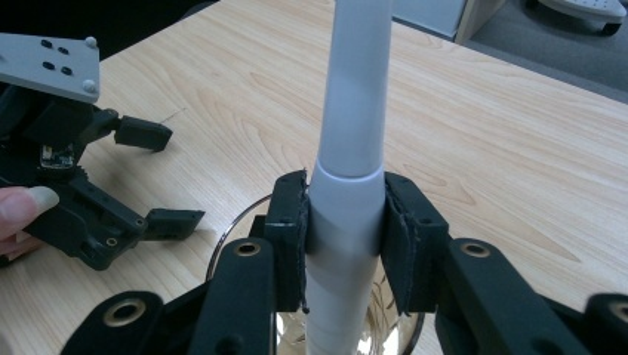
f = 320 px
the depth at point column 428, row 301? Measure in inches.
=> About 3 in.
depth of point column 606, row 184 relative to point column 298, row 201, how much more
Measure in inches.
=> About 6 in.
point column 175, row 167 or the grey-white stick located at column 348, row 169 nearer to camera
=> The grey-white stick located at column 348, row 169.
How far apart, point to point, are the grey-white stick located at column 348, row 169 and point column 175, row 167? Measure in inches.
=> About 9 in.
